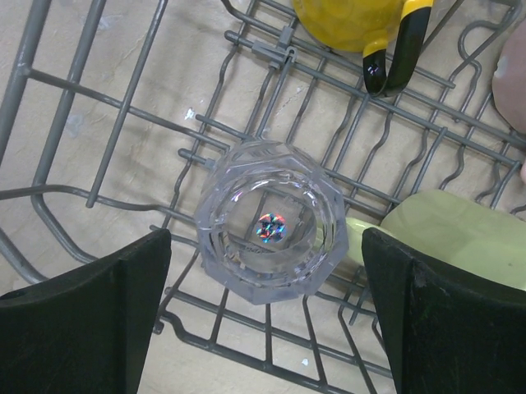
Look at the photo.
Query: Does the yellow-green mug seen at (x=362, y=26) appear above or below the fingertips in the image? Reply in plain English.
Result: In the image, the yellow-green mug seen at (x=362, y=26) is above the fingertips.
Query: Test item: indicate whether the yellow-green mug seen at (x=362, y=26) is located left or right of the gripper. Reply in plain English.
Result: To grasp the yellow-green mug seen at (x=362, y=26), the jaws have to slide right.
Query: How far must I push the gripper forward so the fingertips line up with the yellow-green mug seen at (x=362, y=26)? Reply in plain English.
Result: Depth-wise, along the approach, the yellow-green mug seen at (x=362, y=26) lies in front of the fingers by 10.1 centimeters.
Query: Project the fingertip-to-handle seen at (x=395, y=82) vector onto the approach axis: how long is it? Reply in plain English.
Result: Along the tool axis, the handle seen at (x=395, y=82) sits beyond the tool tip by 7.9 centimeters.
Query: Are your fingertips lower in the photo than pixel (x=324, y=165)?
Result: Yes.
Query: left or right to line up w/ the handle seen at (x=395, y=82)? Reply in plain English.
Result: Relative to the gripper, the handle seen at (x=395, y=82) is on the right.
